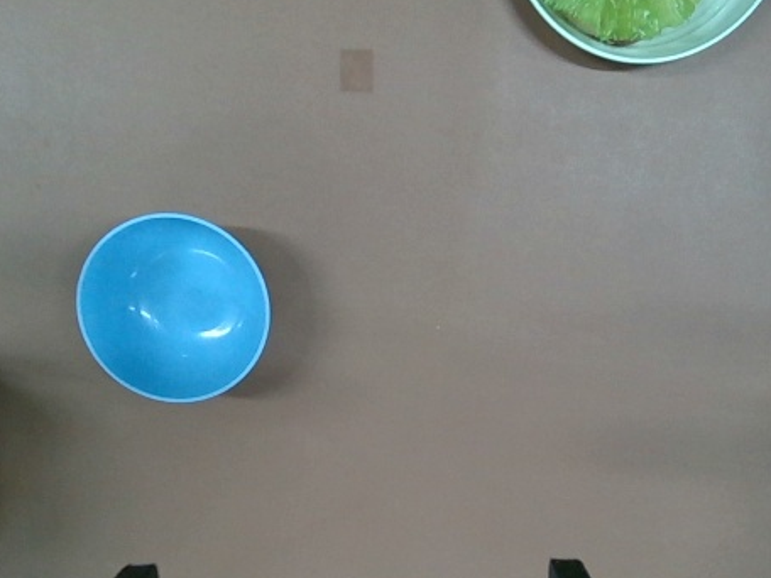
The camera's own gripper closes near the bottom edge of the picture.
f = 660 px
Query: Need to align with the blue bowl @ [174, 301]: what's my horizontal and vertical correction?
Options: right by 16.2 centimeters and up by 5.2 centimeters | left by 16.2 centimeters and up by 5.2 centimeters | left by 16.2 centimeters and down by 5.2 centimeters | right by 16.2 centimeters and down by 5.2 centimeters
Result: left by 16.2 centimeters and up by 5.2 centimeters
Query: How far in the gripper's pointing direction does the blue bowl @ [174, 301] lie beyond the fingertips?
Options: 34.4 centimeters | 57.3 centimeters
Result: 34.4 centimeters
